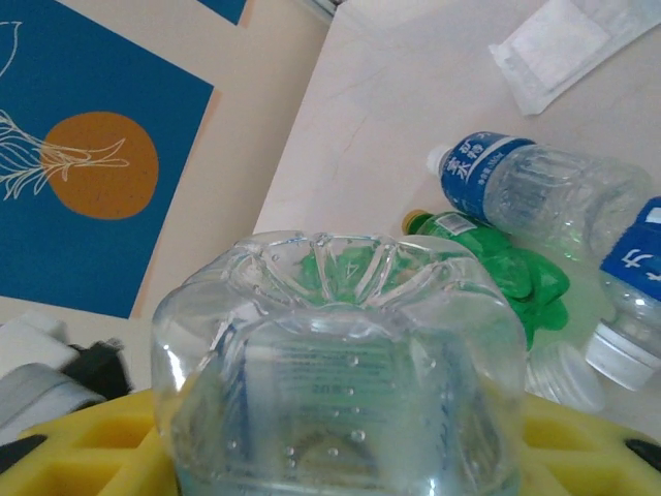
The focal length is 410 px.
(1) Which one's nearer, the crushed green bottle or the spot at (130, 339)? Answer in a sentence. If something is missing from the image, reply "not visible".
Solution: From the camera's viewpoint, the closer of the crushed green bottle and the spot at (130, 339) is the crushed green bottle.
